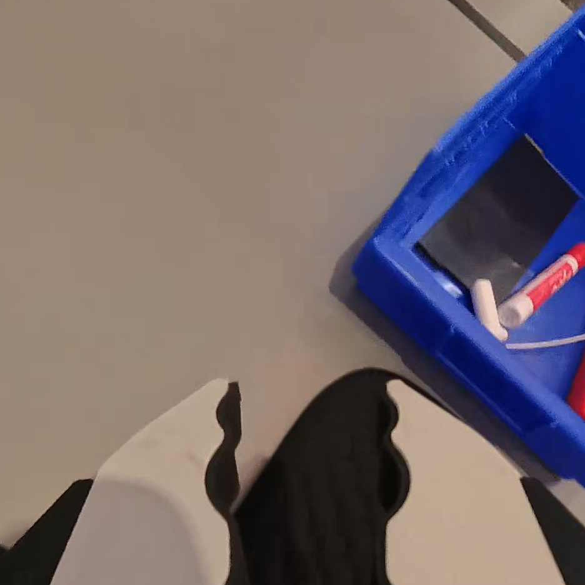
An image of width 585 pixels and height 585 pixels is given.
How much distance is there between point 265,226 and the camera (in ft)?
1.06

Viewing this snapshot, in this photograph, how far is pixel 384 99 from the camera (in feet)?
1.42

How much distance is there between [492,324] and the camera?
0.33 m

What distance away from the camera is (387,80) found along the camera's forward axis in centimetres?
44.5

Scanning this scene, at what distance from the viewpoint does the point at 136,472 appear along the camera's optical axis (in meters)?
0.09

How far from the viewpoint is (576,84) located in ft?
1.44

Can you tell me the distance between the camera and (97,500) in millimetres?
84

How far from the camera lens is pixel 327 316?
303 millimetres

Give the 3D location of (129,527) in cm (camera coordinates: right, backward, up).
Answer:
(-2.7, -7.7, -3.9)

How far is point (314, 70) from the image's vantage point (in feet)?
1.36

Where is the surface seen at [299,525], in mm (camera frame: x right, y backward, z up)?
(3, -209, -106)
